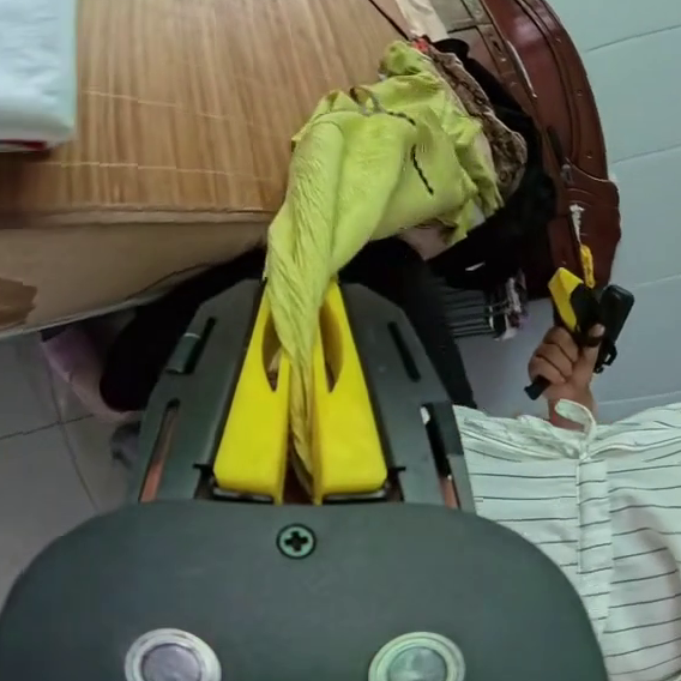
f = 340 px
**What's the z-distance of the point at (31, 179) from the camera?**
17.4 cm

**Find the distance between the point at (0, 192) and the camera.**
15.5 cm

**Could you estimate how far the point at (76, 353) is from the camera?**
66.8 cm

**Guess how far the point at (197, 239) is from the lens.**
33.1 cm

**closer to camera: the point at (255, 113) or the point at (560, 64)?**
the point at (255, 113)

